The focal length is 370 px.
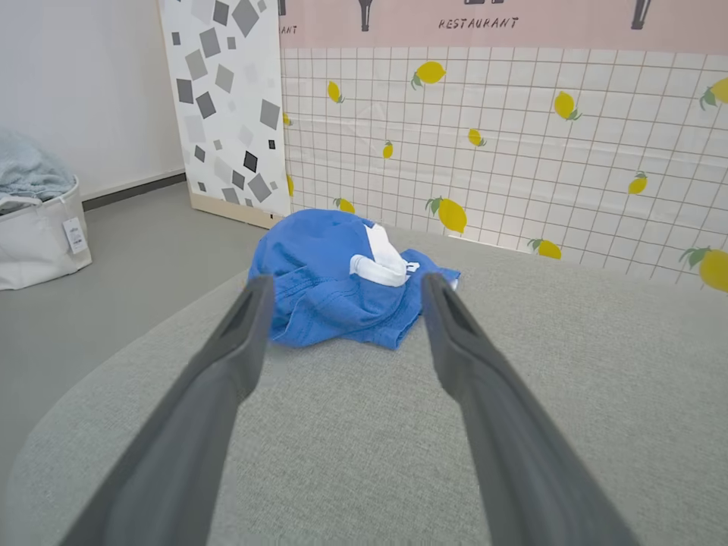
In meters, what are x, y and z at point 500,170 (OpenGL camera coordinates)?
(0.337, 0.257, -0.940)

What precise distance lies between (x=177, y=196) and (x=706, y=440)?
2007 mm

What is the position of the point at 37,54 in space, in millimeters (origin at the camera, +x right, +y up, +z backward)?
(-1253, 840, -1241)

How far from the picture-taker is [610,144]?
32.13 inches

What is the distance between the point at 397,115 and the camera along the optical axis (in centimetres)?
99.2

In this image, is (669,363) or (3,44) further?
(3,44)

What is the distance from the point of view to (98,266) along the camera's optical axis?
1.200 m

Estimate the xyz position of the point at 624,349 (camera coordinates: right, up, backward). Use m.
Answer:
(0.219, -0.065, -0.328)

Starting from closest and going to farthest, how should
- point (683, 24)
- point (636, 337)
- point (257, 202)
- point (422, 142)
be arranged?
point (636, 337) → point (683, 24) → point (422, 142) → point (257, 202)

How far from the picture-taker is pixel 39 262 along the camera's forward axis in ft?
3.477

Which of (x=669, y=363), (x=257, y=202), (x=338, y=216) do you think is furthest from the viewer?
(x=257, y=202)

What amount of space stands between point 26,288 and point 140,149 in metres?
0.915

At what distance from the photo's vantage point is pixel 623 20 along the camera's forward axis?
0.714 meters

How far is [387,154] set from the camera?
1.057 meters

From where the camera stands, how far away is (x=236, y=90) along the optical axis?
1195mm

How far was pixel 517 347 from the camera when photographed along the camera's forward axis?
326 mm

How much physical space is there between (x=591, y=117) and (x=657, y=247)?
1.073 ft

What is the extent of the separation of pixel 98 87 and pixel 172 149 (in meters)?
0.439

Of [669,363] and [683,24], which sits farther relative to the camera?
[683,24]

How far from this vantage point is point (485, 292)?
15.86 inches

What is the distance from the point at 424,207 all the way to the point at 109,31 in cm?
155.2

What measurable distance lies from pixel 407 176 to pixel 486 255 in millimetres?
631

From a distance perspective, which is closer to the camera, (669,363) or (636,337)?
(669,363)
